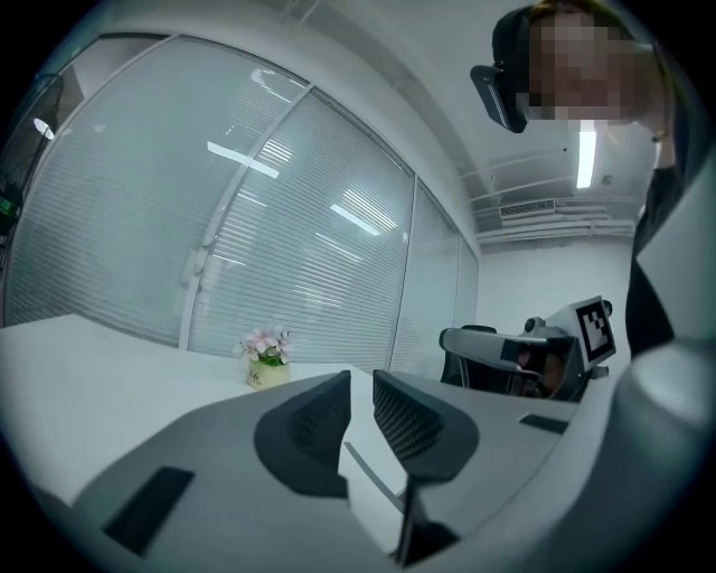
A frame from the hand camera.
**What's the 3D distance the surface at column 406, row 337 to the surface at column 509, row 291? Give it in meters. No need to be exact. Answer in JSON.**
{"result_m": 2.36}

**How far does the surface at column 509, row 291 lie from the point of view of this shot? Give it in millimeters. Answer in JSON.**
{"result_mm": 2201}

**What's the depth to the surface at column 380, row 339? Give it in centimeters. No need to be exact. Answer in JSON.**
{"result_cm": 103}

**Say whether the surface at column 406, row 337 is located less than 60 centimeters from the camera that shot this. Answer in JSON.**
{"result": false}

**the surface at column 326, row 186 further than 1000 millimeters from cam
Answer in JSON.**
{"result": false}

